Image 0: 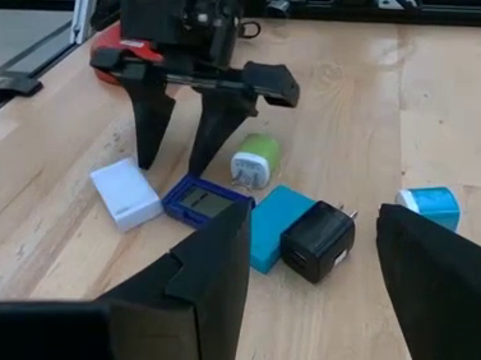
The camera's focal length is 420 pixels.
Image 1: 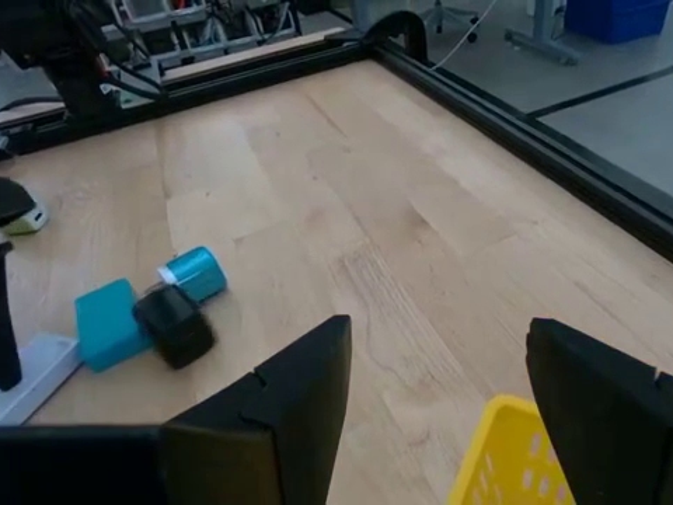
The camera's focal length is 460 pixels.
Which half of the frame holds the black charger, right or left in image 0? Right.
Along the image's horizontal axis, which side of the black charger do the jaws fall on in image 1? Right.
